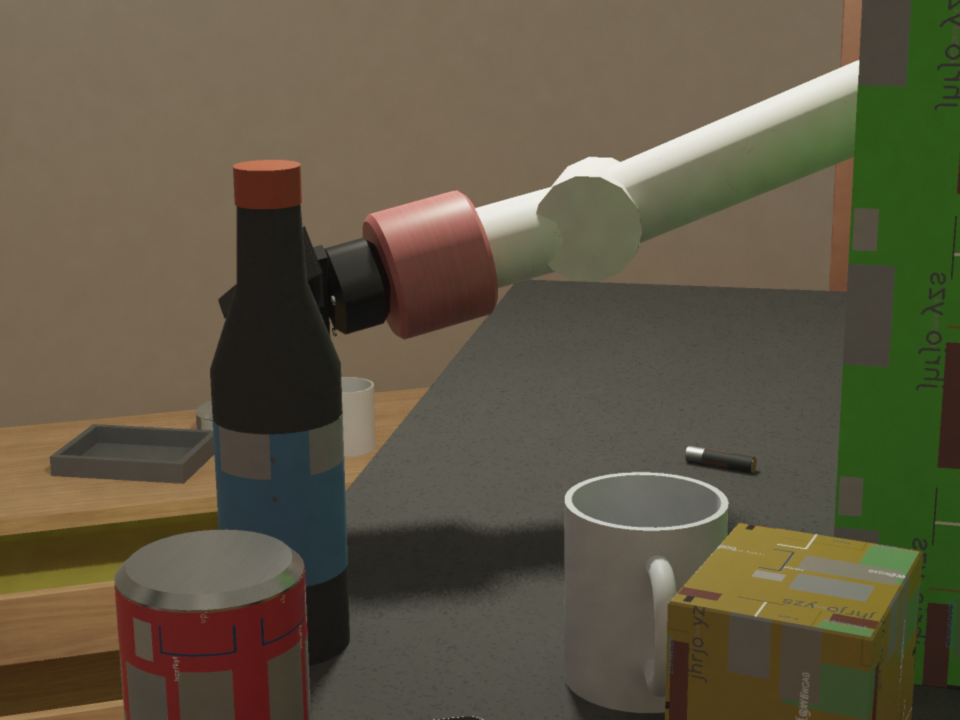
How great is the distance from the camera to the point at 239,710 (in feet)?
1.835

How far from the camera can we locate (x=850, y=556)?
21.80 inches

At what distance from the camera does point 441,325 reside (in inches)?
35.14

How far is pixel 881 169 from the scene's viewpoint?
2.252 ft

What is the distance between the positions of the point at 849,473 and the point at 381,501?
0.336m

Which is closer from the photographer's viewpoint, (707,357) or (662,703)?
(662,703)

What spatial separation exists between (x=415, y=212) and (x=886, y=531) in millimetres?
306

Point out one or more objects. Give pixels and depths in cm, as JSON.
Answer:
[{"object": "mug", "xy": [631, 579], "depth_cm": 70.5}]

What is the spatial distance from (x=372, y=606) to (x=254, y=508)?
0.115m

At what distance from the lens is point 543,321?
138.1 cm

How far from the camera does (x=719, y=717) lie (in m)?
0.522

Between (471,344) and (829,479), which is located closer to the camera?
(829,479)

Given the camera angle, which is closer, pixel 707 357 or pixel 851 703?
pixel 851 703

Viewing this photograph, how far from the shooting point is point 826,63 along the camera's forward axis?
3.830 metres

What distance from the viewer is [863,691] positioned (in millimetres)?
498

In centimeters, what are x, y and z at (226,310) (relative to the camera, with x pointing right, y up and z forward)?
(-13.3, 2.6, 86.0)

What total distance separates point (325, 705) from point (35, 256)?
2.849m

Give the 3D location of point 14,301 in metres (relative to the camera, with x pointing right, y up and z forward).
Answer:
(-0.972, 0.122, 3.434)
